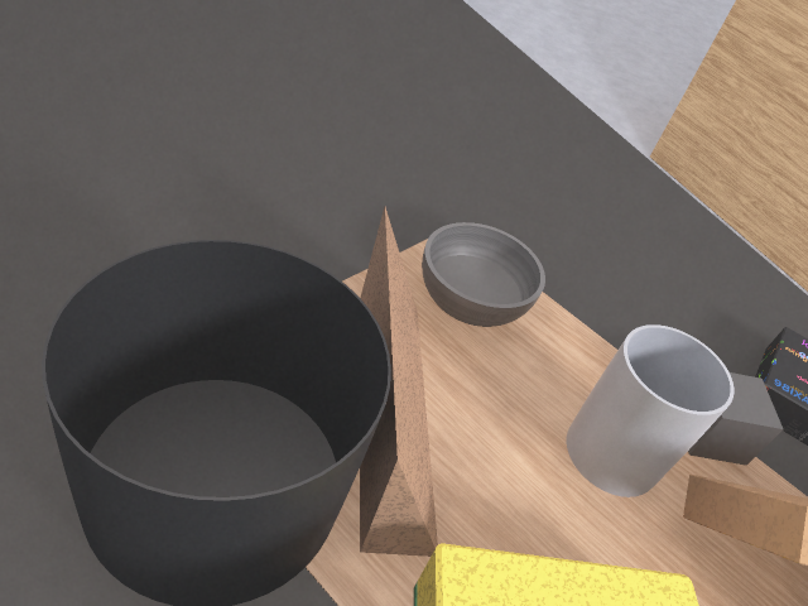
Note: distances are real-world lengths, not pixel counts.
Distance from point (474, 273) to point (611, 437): 14.4 cm
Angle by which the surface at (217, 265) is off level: 88°
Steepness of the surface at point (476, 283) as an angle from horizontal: 0°
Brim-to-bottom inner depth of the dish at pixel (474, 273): 2.0 cm
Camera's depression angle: 43°
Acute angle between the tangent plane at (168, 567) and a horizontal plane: 87°
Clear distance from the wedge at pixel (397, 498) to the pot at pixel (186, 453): 0.5 cm
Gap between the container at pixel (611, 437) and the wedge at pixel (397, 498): 7.3 cm
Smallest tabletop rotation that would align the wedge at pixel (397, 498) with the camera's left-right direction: 87°
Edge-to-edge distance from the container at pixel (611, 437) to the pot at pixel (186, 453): 11.4 cm
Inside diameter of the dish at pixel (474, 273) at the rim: 6.7 cm
